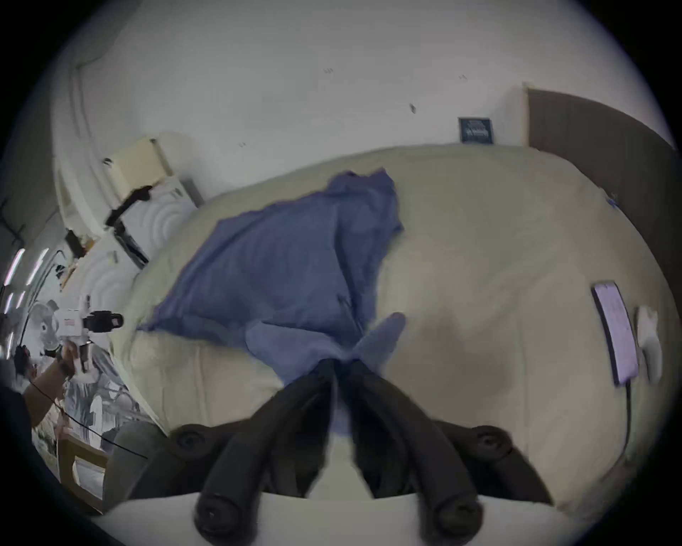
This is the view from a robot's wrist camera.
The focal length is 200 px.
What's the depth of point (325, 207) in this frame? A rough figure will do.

44 centimetres

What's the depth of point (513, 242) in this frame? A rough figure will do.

24 centimetres

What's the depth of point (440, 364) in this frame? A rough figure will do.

18 centimetres

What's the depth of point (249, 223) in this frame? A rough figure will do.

52 centimetres

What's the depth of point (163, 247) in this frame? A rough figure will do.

83 centimetres

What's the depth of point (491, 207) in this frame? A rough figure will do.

31 centimetres

